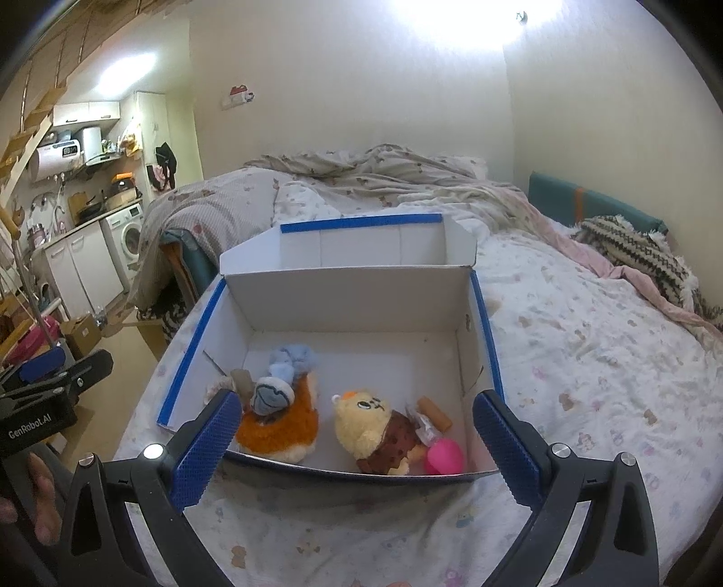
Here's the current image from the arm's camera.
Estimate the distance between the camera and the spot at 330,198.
1.30 m
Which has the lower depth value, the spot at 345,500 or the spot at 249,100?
the spot at 345,500
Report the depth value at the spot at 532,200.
1.25 m
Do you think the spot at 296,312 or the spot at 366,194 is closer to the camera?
the spot at 296,312
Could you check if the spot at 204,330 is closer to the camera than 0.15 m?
no
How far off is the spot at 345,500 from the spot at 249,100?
1.98 m
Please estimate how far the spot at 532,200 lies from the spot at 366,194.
0.94 m
